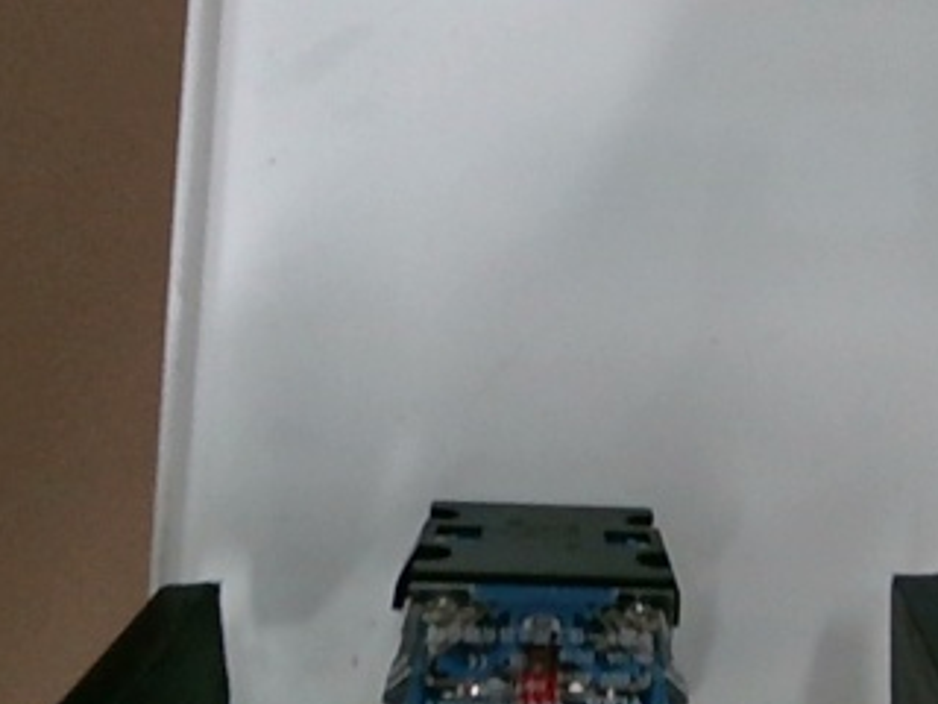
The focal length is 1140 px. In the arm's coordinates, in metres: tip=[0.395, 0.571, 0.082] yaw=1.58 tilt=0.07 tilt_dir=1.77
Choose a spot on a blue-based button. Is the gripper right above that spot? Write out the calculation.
Blue-based button: at (534, 696)
Going straight down, the gripper lands at: (560, 602)
Error right in the image ≈ -0.003 m
Error up in the image ≈ 0.001 m
Image right, in the arm's axes = (cos(yaw), sin(yaw)) = (cos(1.58), sin(1.58)) = (-0.009, 1.000)
Image up, in the arm's axes = (-sin(yaw), cos(yaw)) = (-1.000, -0.009)
Move = error right × image right + error up × image up = -0.003 × (-0.009, 1.000) + 0.001 × (-1.000, -0.009) = (-0.001, -0.003) m
Target = tip + move = (0.395, 0.571) + (-0.001, -0.003) = (0.394, 0.568) m
Distance to move = √((-0.001)² + (-0.003)²) = 0.003 m
Lined up (within 0.02 m)? 0.003 < 0.02, so yes
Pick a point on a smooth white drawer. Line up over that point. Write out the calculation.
Smooth white drawer: at (863, 218)
Going straight down, the gripper lands at: (560, 602)
Error right in the image ≈ 0.045 m
Error up in the image ≈ 0.055 m
Image right, in the arm's axes = (cos(yaw), sin(yaw)) = (cos(1.58), sin(1.58)) = (-0.009, 1.000)
Image up, in the arm's axes = (-sin(yaw), cos(yaw)) = (-1.000, -0.009)
Move = error right × image right + error up × image up = 0.045 × (-0.009, 1.000) + 0.055 × (-1.000, -0.009) = (-0.055, 0.045) m
Target = tip + move = (0.395, 0.571) + (-0.055, 0.045) = (0.340, 0.616) m
Distance to move = √((-0.055)² + 0.045²) = 0.071 m
Lined up already (within 0.02 m)? 0.071 ≥ 0.02, so no
